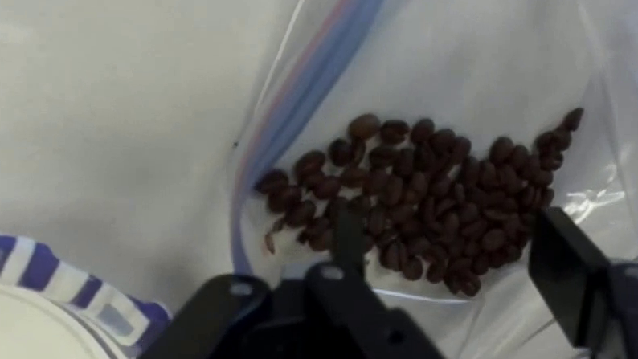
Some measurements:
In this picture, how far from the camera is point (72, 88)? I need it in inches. I'd say 6.0 in.
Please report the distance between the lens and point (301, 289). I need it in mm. Point (301, 289) sits about 126 mm away.
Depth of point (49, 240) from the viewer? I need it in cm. Roughly 16.3 cm from the viewpoint.
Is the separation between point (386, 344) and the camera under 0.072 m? nope
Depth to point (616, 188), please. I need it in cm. 25.1 cm.
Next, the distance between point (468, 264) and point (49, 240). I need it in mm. Approximately 145 mm.
